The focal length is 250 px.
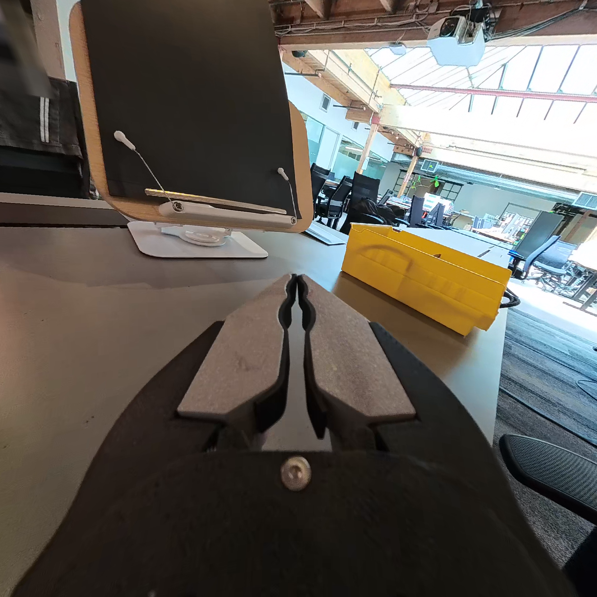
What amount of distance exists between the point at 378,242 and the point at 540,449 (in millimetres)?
375

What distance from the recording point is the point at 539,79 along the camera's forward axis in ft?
13.749

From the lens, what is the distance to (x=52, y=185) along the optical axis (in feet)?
4.765

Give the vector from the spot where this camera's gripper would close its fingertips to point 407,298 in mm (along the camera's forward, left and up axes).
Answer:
(313, -204, -15)

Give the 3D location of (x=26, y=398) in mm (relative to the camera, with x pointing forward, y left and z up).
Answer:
(161, 175, -64)

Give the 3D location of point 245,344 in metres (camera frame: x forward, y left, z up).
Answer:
(0.085, 0.018, -0.016)

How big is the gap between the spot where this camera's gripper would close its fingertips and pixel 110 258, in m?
0.319

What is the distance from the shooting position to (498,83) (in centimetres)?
454.3

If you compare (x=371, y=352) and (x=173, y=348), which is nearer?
(x=371, y=352)

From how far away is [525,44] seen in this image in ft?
9.806

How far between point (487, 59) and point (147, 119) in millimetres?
6264

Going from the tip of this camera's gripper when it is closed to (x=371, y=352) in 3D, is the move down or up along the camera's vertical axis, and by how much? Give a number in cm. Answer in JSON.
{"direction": "down", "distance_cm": 3.2}

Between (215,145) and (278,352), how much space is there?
37.4cm

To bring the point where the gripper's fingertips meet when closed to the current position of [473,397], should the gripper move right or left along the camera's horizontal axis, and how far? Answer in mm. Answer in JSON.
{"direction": "right", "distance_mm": 199}

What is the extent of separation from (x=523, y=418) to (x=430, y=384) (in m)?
2.034

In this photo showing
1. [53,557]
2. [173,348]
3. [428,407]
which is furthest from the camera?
[173,348]

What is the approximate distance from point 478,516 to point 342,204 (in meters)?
4.535

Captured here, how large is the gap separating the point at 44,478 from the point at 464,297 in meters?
0.489

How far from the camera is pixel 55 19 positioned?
13.703ft

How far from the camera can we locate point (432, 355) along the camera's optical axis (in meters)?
0.341

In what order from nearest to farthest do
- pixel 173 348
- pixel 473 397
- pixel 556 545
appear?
pixel 173 348 < pixel 473 397 < pixel 556 545

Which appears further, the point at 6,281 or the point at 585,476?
the point at 585,476

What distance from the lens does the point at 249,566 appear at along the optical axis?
39mm

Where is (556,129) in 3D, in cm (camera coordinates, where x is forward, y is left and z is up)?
(473.7, -487.2, 319.0)

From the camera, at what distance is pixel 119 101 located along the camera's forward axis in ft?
0.917

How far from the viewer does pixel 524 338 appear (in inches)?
102.67

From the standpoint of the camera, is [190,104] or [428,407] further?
[190,104]
